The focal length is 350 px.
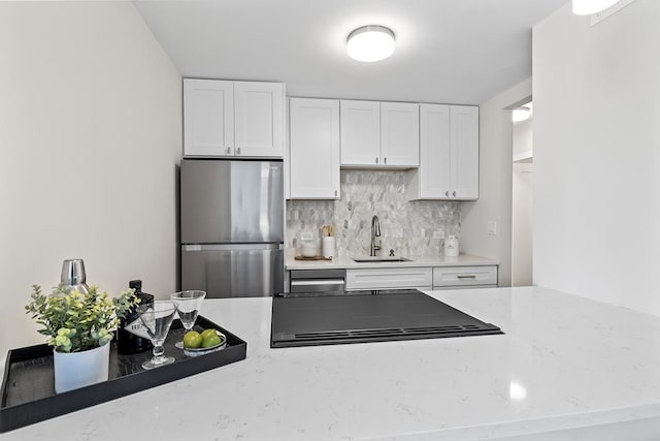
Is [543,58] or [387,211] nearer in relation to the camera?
[543,58]

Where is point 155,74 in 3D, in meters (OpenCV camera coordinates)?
(-1.06, -0.88, 2.13)

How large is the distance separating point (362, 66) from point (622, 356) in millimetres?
2250

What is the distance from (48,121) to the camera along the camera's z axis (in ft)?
3.81

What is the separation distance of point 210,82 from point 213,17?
0.91 meters

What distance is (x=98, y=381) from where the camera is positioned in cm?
74

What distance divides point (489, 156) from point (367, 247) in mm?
1432

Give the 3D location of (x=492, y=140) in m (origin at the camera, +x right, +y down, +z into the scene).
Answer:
(1.49, -0.73, 3.23)

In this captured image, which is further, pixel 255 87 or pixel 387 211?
pixel 387 211

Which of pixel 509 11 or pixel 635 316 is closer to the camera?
pixel 635 316

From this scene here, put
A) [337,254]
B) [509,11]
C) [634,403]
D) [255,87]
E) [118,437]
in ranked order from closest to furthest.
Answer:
[118,437] < [634,403] < [509,11] < [255,87] < [337,254]

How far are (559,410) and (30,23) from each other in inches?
67.7

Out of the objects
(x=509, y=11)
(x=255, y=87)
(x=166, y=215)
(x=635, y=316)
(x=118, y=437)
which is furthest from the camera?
(x=255, y=87)

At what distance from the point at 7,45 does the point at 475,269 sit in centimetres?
318

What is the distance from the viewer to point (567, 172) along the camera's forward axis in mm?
1715

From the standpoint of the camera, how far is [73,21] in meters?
1.29

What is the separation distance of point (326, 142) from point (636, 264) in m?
2.35

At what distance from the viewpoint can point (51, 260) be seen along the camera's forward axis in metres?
1.16

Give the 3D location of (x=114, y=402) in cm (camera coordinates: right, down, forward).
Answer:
(-44, 37, 72)

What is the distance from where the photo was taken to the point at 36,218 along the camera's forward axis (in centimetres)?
109

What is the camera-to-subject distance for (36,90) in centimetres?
110

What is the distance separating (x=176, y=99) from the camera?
262cm

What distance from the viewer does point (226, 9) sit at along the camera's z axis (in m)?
1.84
